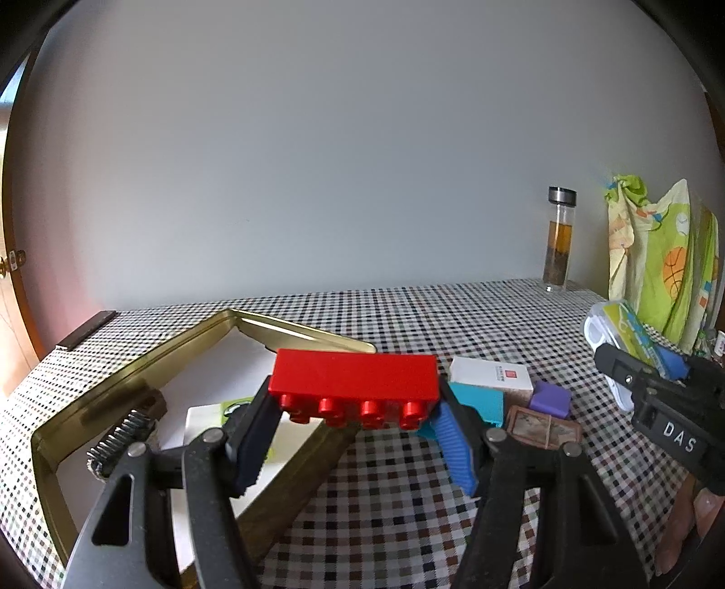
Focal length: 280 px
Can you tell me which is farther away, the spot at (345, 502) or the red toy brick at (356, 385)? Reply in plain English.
Comparing the red toy brick at (356, 385) and the spot at (345, 502), the more distant object is the spot at (345, 502).
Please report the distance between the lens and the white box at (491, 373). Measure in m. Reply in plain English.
Measured from the camera, the white box at (491, 373) is 0.214 m away.
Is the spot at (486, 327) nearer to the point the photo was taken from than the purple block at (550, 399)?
no
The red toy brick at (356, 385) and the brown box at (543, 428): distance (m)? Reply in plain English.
The real-world distance between the red toy brick at (356, 385) and the brown box at (543, 428) is approximately 0.169 m.
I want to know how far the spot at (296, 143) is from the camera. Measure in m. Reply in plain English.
From the viewpoint of this photo, the spot at (296, 143) is 0.377 m away.
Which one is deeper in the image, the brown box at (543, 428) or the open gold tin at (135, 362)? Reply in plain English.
Of the pair the open gold tin at (135, 362) and the brown box at (543, 428), the one farther out is the open gold tin.
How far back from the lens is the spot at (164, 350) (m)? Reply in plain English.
In camera coordinates, the spot at (164, 350) has a depth of 0.224 m.
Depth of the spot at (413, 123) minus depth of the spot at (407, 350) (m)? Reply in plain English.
The distance from the camera to the spot at (413, 123) minus the distance to the spot at (407, 350) comes out to 0.074 m.
